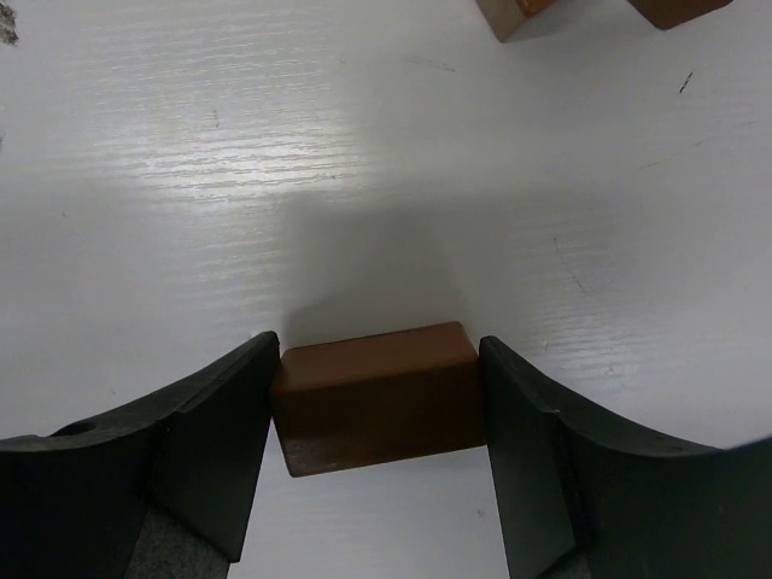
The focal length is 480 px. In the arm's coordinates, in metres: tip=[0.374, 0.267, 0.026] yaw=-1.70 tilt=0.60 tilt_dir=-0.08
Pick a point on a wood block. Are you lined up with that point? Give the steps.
Wood block: pixel (390, 397)
Spot straight below the gripper: (378, 346)
Offset right in the image: about 0.005 m
Offset up in the image: about -0.006 m
Image right, in the arm's axes = (cos(yaw), sin(yaw)) = (cos(-1.70), sin(-1.70)) = (-0.129, -0.992)
Image up, in the arm's axes = (-sin(yaw), cos(yaw)) = (0.992, -0.129)
Move = offset right * image right + offset up * image up = 0.005 * (-0.129, -0.992) + (-0.006) * (0.992, -0.129) = (-0.007, -0.004) m
Target = tip + move = (0.374, 0.267) + (-0.007, -0.004) = (0.367, 0.263) m
Length of the move = sqrt((-0.007)^2 + (-0.004)^2) = 0.008 m
Lined up (within 0.02 m)? 0.008 < 0.02, so yes
